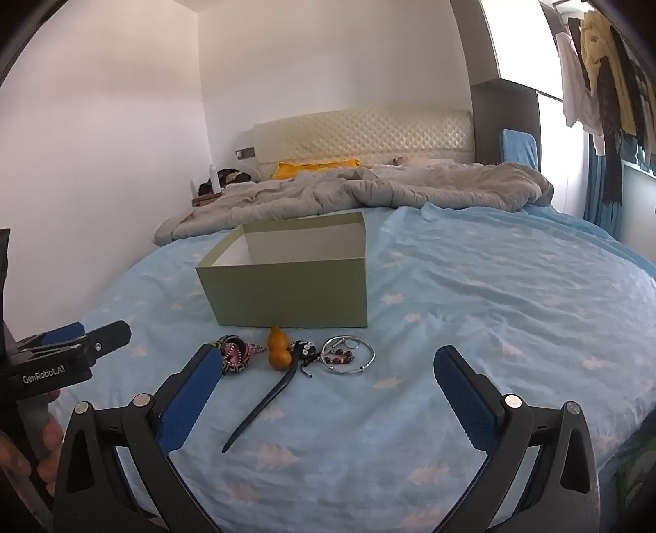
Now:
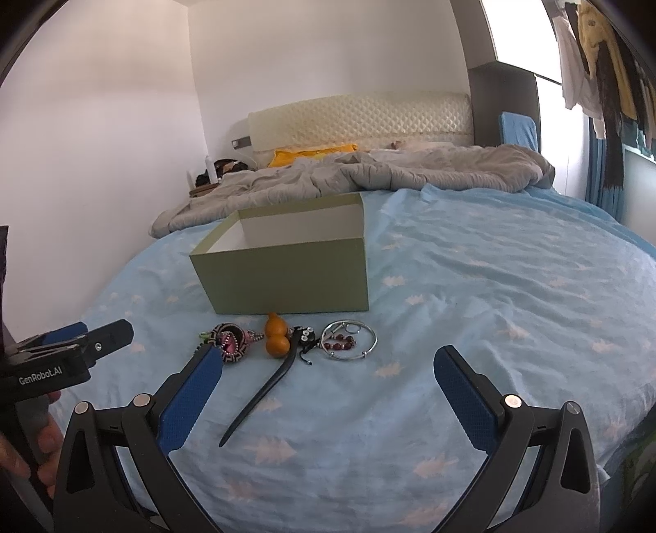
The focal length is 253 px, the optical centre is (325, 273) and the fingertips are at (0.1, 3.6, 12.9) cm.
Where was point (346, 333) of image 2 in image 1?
[345, 348]
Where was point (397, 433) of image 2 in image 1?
[395, 441]
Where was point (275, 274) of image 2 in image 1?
[279, 289]
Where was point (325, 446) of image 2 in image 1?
[325, 453]
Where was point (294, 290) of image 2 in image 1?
[297, 305]
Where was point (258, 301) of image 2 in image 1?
[261, 314]
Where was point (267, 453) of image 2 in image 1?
[269, 459]
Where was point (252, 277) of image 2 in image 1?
[257, 291]
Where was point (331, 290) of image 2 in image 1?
[331, 306]
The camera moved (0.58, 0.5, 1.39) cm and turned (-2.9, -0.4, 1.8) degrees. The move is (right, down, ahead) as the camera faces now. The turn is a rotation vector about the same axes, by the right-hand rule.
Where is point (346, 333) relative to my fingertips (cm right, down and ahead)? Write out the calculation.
Same point in image 1: (345, 348)
Lens distortion: small
With the camera's turn undone = (345, 348) rotated by (2.9, 0.4, -1.8) degrees = (349, 334)
Shift in x = 349 - 346 = 3 px, too small to triangulate
Estimated depth ≈ 29.5 cm
Right of the camera ≈ 2.5 cm
Down from the camera ≈ 7.2 cm
Offset = (right, down, depth) - fingertips = (2.5, 7.2, 29.5) - (0.1, 3.6, 12.9) = (2.4, 3.6, 16.6) cm
Between the fingers? no
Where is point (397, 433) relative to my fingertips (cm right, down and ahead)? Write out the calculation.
Same point in image 1: (395, 441)
Lens distortion: too large to triangulate
Estimated depth ≈ 17.4 cm
Right of the camera ≈ 6.0 cm
Down from the camera ≈ 13.3 cm
Offset = (right, down, depth) - fingertips = (6.0, 13.3, 17.4) - (0.1, 3.6, 12.9) = (5.9, 9.7, 4.5) cm
Between the fingers? no
